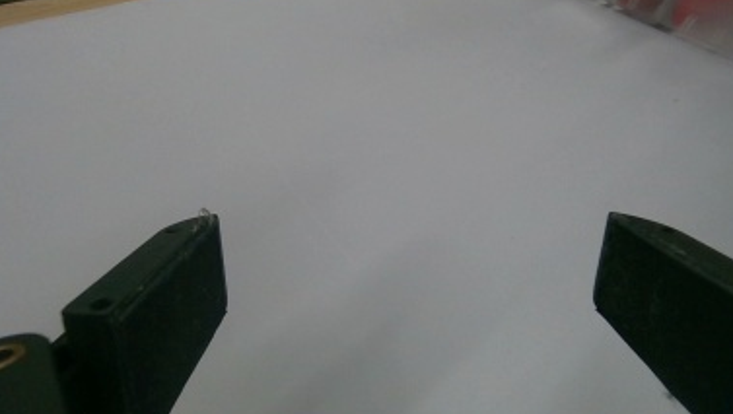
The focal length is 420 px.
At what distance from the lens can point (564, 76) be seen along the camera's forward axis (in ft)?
1.020

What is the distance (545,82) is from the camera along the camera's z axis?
0.303 metres

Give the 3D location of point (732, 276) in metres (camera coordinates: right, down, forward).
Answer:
(0.059, 0.011, 0.067)

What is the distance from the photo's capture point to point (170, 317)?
7.2 cm

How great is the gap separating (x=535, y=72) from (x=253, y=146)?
0.696 feet

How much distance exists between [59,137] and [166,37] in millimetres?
114

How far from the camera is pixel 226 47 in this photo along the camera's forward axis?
0.982ft

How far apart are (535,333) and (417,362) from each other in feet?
0.172

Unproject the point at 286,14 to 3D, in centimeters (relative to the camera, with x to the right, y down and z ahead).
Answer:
(-6.4, -15.5, 33.9)

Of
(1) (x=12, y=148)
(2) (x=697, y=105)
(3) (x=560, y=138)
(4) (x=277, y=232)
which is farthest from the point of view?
(2) (x=697, y=105)

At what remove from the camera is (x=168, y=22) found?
1.039 feet

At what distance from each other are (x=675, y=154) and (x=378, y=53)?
20.6 centimetres

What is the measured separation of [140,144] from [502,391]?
215mm

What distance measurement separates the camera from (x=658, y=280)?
78mm

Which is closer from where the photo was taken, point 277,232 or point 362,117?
point 277,232

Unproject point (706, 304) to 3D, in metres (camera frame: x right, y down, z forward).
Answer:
(0.056, 0.016, 0.069)

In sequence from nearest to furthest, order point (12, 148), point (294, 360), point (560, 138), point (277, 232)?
1. point (294, 360)
2. point (277, 232)
3. point (12, 148)
4. point (560, 138)

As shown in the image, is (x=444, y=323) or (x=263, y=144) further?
(x=263, y=144)

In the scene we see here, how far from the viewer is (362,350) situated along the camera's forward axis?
0.164 metres

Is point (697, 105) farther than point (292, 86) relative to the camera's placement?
Yes

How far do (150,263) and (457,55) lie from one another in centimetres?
29.5

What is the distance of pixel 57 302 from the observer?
0.167 metres

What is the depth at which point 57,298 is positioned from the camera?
0.551 feet
